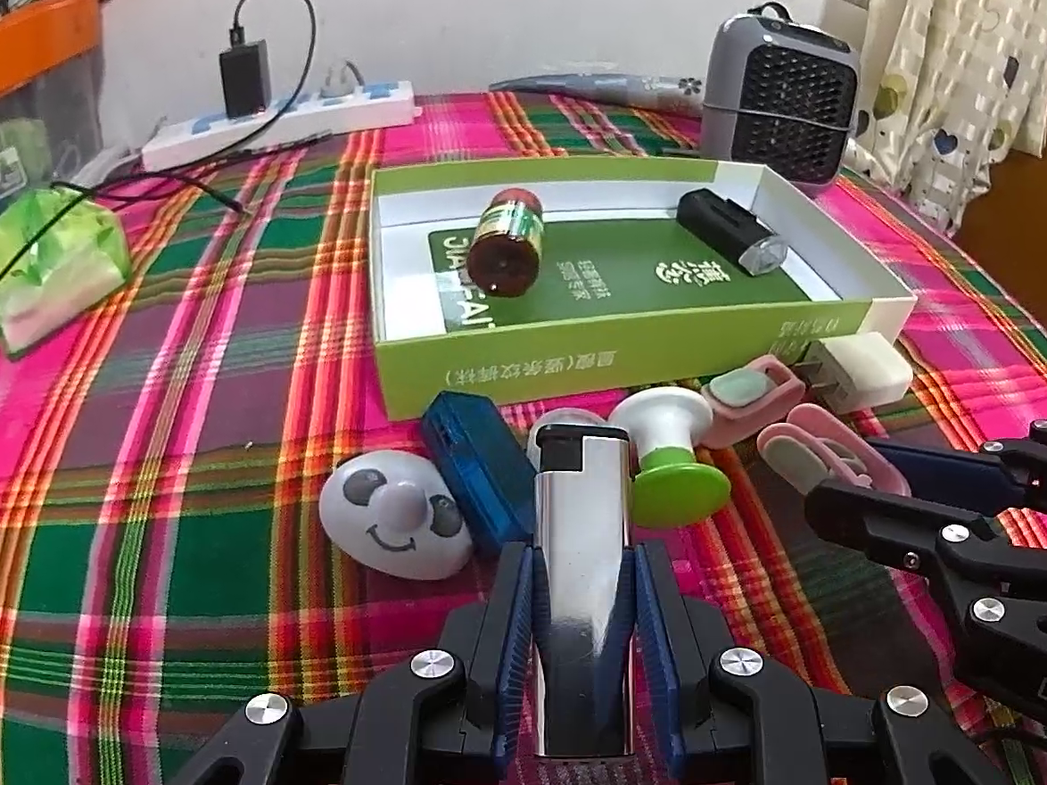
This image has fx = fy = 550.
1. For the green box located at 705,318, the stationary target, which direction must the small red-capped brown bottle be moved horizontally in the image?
right
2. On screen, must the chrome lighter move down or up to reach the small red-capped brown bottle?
up
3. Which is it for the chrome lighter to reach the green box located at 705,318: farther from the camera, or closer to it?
farther
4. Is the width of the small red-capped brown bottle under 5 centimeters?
yes
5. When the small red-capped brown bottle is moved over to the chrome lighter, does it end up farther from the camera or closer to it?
closer
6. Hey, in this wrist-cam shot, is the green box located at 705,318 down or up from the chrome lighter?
up
